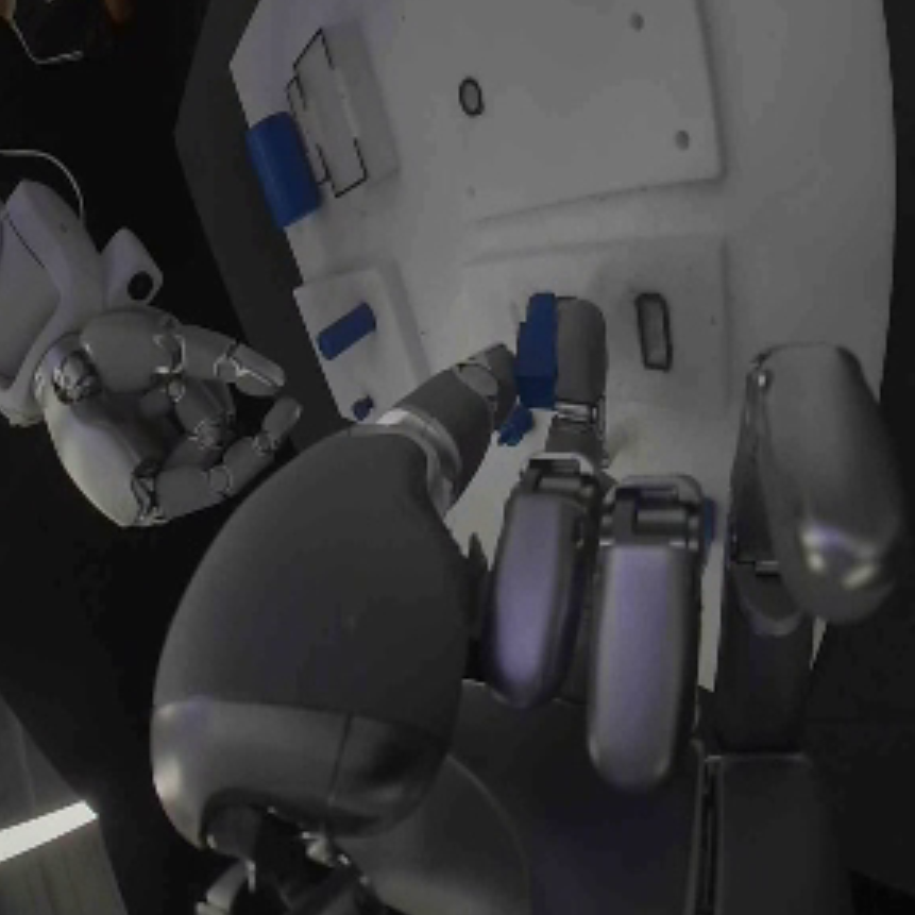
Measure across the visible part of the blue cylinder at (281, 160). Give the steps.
Real size ≈ 5.8 cm
Edges: (267, 120), (302, 219)
Size in the image = √((302 - 267)² + (219 - 120)²) = 105 px
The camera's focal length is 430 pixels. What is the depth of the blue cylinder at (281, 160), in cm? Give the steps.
Distance = focal length × real size / size in the image = 430 × 5.8 / 105 = 23.8 cm
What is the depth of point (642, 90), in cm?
10.6
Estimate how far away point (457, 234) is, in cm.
19.8
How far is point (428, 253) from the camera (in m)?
0.218
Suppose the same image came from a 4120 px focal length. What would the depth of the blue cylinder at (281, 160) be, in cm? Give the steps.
Distance = focal length × real size / size in the image = 4120 × 5.8 / 105 = 227.6 cm
